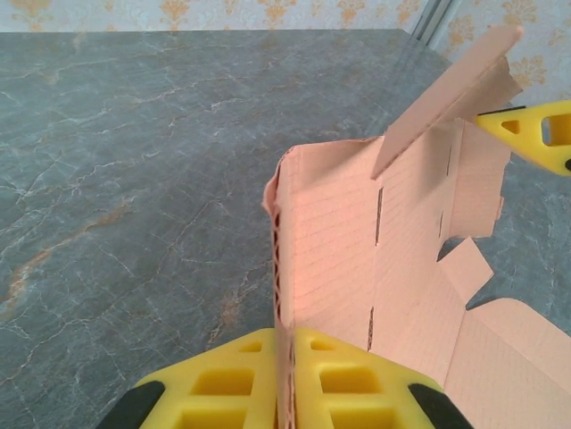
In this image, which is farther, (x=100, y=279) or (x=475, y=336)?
(x=475, y=336)

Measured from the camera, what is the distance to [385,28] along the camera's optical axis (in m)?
0.63

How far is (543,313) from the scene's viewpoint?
0.27 metres

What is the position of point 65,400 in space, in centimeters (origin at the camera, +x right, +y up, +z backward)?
(-9.8, -8.4, -15.8)

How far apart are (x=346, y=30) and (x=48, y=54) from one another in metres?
0.43

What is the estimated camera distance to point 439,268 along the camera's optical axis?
25.5cm

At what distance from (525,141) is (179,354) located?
0.18 m

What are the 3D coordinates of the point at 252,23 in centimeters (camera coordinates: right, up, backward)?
(-3.8, 26.0, -47.5)

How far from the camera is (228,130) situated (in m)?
0.32

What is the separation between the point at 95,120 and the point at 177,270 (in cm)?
15.6

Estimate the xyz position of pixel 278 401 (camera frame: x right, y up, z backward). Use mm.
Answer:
(0, -33, -62)

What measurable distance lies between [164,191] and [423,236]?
0.17 meters

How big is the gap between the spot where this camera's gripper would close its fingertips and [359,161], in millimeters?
56

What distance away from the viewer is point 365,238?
0.12 meters

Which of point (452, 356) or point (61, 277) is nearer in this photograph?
point (61, 277)

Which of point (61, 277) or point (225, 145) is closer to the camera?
point (61, 277)

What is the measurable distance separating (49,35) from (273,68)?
0.761 ft

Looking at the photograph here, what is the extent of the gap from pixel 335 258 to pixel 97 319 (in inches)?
5.74

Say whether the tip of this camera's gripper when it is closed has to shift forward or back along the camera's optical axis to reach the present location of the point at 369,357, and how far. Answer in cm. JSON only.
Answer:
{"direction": "back", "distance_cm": 2.1}

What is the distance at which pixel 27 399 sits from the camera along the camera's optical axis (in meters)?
0.15

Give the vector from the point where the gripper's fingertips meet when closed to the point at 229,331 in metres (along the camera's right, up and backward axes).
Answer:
(-0.030, -0.031, -0.105)

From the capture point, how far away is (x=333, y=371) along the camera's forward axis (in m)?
0.07

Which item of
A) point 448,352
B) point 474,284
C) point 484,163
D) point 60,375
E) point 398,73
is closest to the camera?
point 60,375

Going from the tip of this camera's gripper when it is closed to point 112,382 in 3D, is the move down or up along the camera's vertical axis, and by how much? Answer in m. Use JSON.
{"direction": "down", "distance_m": 0.045}

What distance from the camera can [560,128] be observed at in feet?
0.43

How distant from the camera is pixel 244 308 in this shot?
20.9 centimetres

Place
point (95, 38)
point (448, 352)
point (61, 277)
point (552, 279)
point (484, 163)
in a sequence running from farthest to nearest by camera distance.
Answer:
1. point (95, 38)
2. point (552, 279)
3. point (484, 163)
4. point (448, 352)
5. point (61, 277)
